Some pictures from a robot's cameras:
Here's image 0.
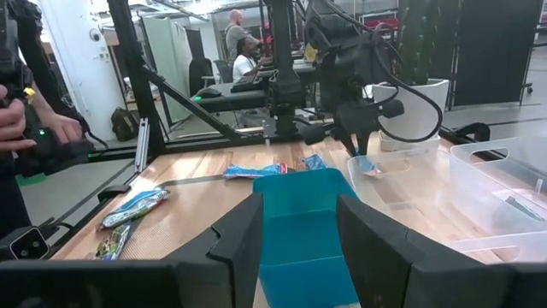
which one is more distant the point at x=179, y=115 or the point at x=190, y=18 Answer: The point at x=190, y=18.
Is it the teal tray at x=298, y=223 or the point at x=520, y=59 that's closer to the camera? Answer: The teal tray at x=298, y=223.
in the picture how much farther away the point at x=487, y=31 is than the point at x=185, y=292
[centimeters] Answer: 291.4 cm.
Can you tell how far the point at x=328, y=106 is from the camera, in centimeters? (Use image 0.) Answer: 50.6 cm.
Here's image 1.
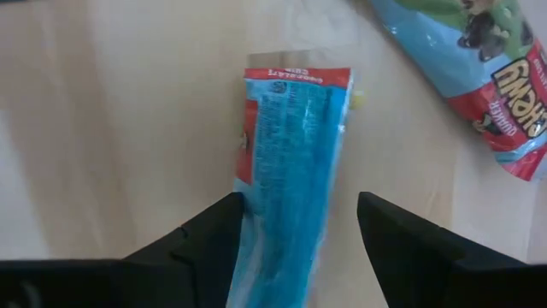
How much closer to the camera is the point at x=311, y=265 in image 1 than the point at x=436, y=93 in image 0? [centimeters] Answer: 42.1 cm.
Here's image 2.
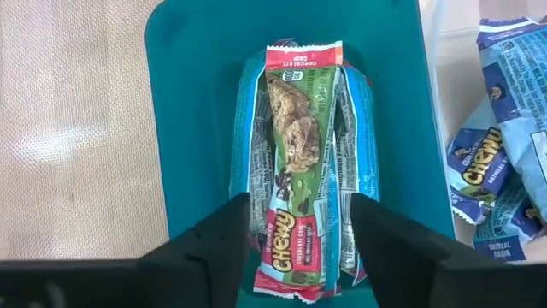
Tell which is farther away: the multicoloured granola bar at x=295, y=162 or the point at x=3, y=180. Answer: The point at x=3, y=180.
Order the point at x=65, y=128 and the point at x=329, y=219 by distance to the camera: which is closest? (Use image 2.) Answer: The point at x=329, y=219.
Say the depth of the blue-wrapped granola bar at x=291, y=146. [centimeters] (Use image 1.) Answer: 9.6 cm.
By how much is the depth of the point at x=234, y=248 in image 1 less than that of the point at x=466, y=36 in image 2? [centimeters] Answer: 9.1 cm.
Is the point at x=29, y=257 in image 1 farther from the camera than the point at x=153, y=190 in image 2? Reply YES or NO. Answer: NO.
